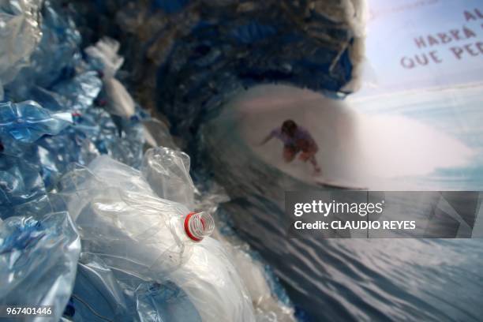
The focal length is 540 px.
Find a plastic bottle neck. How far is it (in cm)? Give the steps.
Location: (199, 225)
Edge pixels: (185, 231), (213, 219)
Size in pixels = √((213 - 185)² + (231 - 219)²) = 30 px
Actual size ≈ 2.7 cm
Distance = focal length · actual size / size in pixels = 540 · 2.7 / 30 = 48.6 cm
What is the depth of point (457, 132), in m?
0.619
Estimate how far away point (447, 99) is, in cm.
64.1
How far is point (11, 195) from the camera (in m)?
0.498
